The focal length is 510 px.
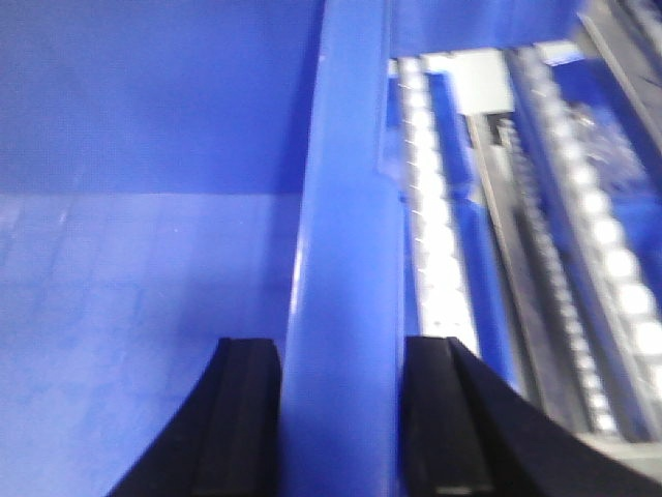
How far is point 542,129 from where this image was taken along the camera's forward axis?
22.92 inches

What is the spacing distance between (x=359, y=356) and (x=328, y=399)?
0.01 m

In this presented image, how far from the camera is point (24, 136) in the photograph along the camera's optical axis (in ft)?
0.91

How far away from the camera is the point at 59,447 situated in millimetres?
260

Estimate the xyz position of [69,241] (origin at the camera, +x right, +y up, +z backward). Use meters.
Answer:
(-0.160, -0.007, -0.317)

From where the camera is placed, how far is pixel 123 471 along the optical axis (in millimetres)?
251

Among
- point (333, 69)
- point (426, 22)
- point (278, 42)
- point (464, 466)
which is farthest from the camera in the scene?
point (426, 22)

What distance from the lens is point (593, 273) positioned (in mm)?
446

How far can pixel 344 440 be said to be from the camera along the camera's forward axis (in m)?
0.10

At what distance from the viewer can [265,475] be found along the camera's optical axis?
78 millimetres

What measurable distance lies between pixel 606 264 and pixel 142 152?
1.276ft

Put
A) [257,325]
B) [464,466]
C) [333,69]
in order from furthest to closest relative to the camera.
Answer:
1. [257,325]
2. [333,69]
3. [464,466]

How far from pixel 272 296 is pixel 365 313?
0.18 m

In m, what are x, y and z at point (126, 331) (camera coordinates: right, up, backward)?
(-0.112, -0.056, -0.285)

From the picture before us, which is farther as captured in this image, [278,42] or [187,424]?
[278,42]

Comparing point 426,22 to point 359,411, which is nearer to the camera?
point 359,411

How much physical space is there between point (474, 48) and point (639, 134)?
0.676ft

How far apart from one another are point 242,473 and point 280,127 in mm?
211

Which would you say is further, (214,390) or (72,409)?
(72,409)

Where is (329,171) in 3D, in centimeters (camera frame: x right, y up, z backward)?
(0.0, 1.5, -12.9)

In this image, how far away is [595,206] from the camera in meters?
0.50

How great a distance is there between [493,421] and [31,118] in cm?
27.0

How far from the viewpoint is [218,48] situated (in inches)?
8.64
